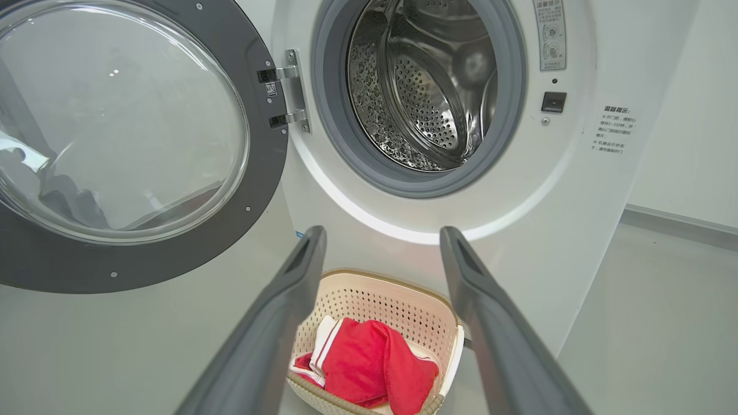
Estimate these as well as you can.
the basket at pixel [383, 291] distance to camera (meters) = 0.540
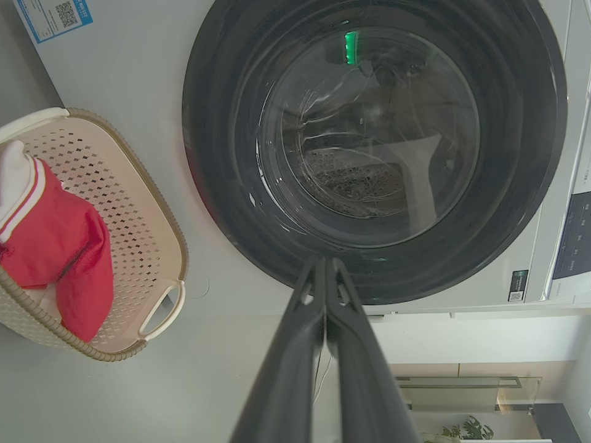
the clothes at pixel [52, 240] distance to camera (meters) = 0.370
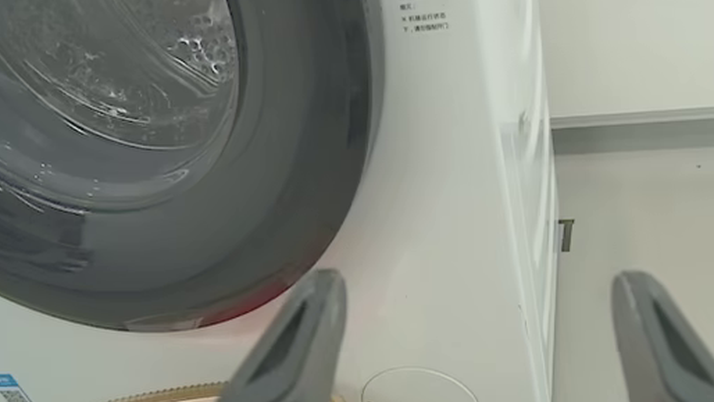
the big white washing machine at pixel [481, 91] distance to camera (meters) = 0.436
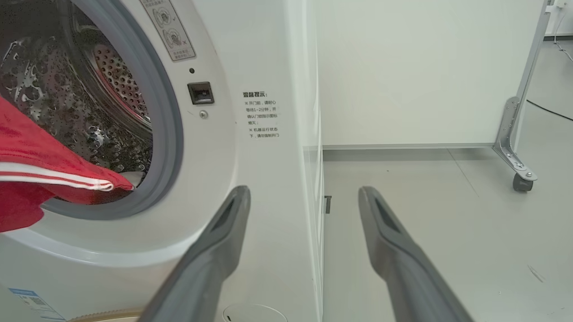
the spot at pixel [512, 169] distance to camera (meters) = 0.798
